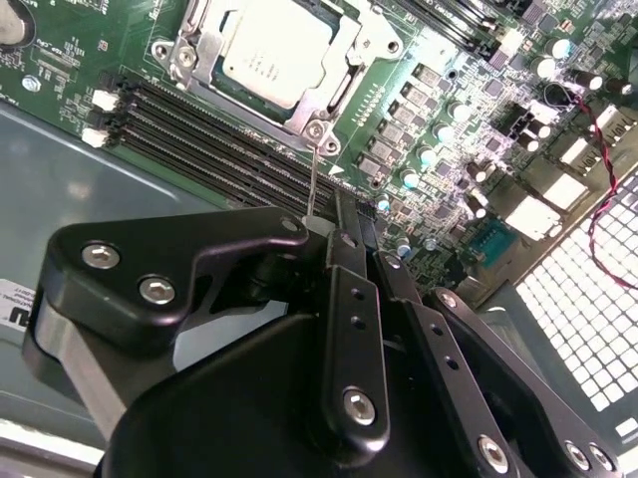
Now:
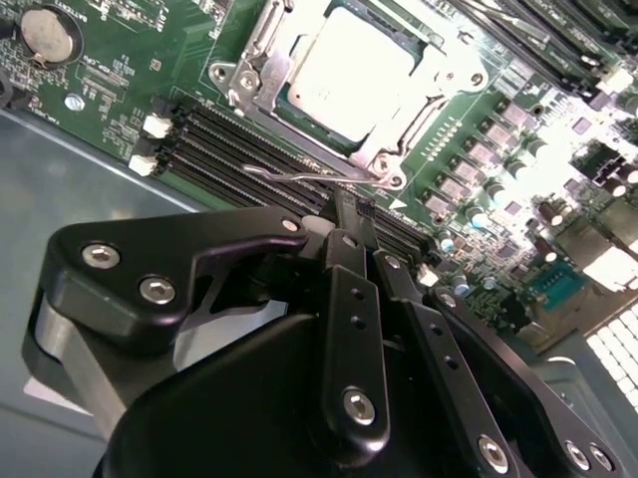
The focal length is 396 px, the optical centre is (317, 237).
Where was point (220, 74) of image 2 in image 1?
[162, 52]
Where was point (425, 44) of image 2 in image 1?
[340, 15]
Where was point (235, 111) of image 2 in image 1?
[177, 85]
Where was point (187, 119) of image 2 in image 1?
[135, 95]
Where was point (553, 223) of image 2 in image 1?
[478, 180]
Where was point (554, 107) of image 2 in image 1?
[467, 70]
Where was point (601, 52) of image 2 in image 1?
[500, 17]
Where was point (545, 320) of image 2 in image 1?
[483, 275]
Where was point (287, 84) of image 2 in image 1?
[221, 57]
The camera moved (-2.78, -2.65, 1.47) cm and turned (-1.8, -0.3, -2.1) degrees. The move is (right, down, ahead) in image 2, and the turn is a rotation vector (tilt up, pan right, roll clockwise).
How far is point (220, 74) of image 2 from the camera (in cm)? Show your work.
Match in image 1: (162, 52)
Lens distortion: small
Corrected for the turn = (162, 52) rotated by (1.8, 0.3, 2.1) degrees = (169, 31)
Disparity in x = 169 - 220 = -51 px
Pixels from centre = 169 - 317 = -148 px
Depth = (focal length × move right - pixels from centre × move ahead) / disparity = (396 × (-2.78) - (-148) × 1.47) / (-51) = (-1100.88 - (-217.56)) / (-51) = -883.32 / (-51) = 17.3 cm
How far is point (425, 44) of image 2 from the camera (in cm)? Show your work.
Match in image 1: (340, 15)
Lens distortion: small
Corrected for the turn = (340, 15) rotated by (1.8, 0.3, 2.1) degrees = (351, -1)
Disparity in x = 351 - 425 = -74 px
Pixels from centre = 351 - 317 = 34 px
Depth = (focal length × move right - pixels from centre × move ahead) / disparity = (396 × (-2.78) - 34 × 1.47) / (-74) = (-1100.88 - 49.98) / (-74) = -1150.86 / (-74) = 15.6 cm
